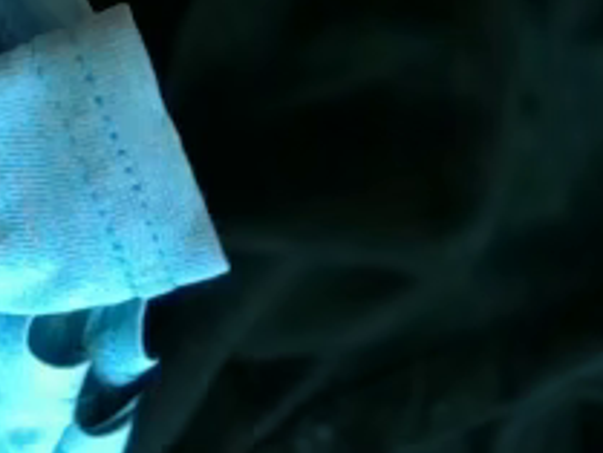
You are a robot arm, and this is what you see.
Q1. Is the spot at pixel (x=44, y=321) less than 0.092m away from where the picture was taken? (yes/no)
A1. no

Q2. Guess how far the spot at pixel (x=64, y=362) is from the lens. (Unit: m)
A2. 0.174

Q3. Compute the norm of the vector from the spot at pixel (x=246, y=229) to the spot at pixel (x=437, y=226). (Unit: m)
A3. 0.031

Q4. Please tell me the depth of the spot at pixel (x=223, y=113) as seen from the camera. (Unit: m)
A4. 0.165

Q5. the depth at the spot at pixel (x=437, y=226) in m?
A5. 0.165

